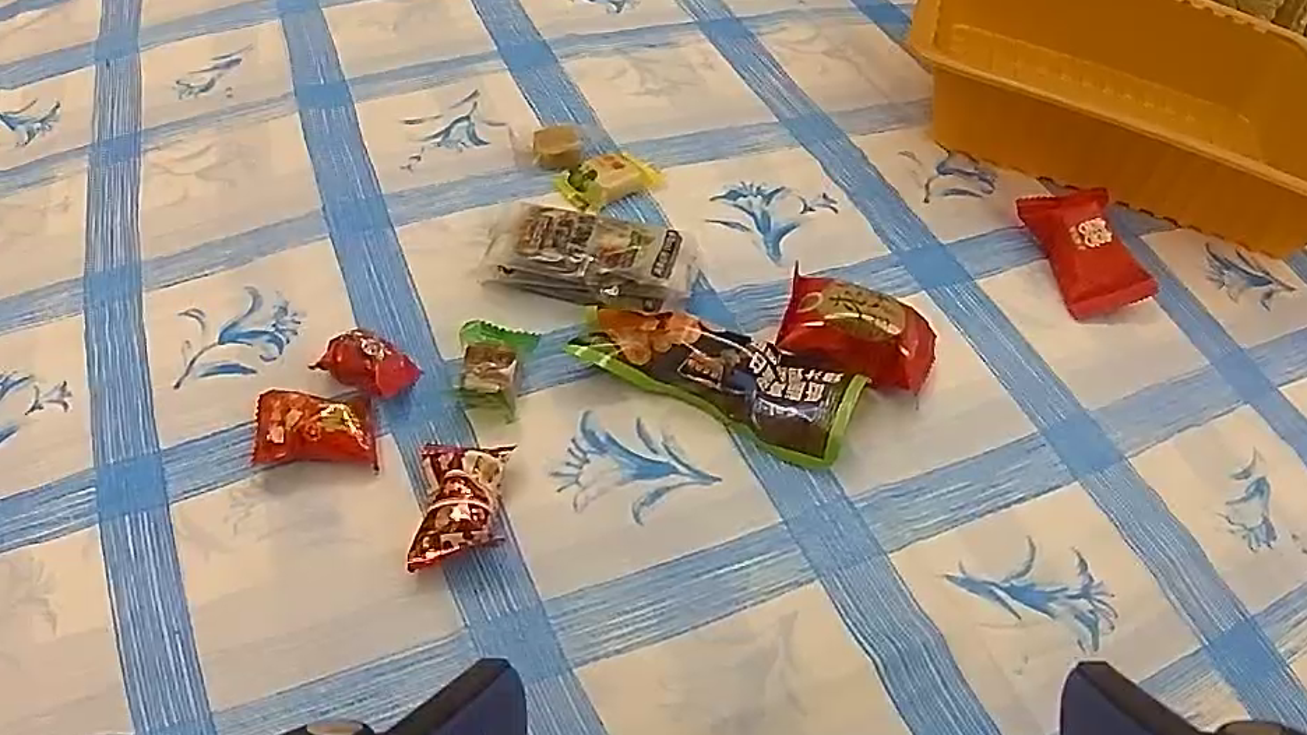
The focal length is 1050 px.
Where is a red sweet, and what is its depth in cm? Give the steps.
Pixel: (1096, 273)
Edge pixels: (1059, 194), (1118, 307)
Size in pixels = sqrt((1118 - 1059)**2 + (307 - 194)**2) = 127 px
True size ~ 6.1 cm
Distance = focal length * true size / size in pixels = 1050 * 6.1 / 127 = 50.4 cm
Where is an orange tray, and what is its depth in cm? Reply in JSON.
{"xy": [1228, 90], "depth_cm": 63.5}
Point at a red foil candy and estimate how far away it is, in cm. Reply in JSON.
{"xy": [367, 362], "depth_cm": 35.8}
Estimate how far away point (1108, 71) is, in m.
0.640
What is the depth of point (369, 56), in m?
0.513
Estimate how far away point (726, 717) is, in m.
0.315
